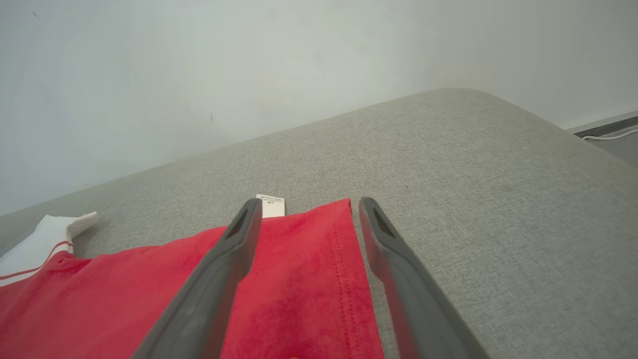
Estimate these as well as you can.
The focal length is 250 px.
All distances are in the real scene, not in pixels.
How much distance lies between point (587, 68) and point (432, 124), point to point?

It comes to 21.0 inches.

What is the Euclidean distance between the pale wall at pixel (200, 64) and point (566, 300)?

Best guess: 20.6 inches.

Given 5 inches, is point (432, 124) nearer the camera than that? True or false?

False.

quick q: the pale wall at pixel (200, 64) under 8 inches from the cam? True or false?

False.

If you measured straight from point (122, 295) to point (279, 40) with a ruler, what would you get?

Around 16.3 inches.

Looking at this photo, would you say point (340, 304) is nearer to the camera than point (279, 40)? True or false?

True.

